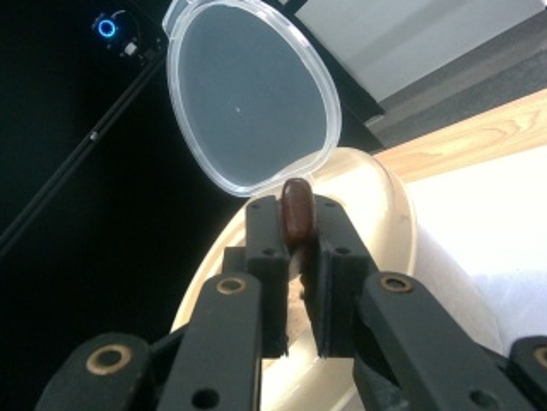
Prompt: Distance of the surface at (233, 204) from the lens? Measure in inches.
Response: 58.3 in

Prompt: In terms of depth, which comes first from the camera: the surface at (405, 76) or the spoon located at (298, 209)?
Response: the spoon located at (298, 209)

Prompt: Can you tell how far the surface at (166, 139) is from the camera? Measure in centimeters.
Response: 136.9 cm

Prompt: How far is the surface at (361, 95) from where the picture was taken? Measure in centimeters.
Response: 214.0 cm

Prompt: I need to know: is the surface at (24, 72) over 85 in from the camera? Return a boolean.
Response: false

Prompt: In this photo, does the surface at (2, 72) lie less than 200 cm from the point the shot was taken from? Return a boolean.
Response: true

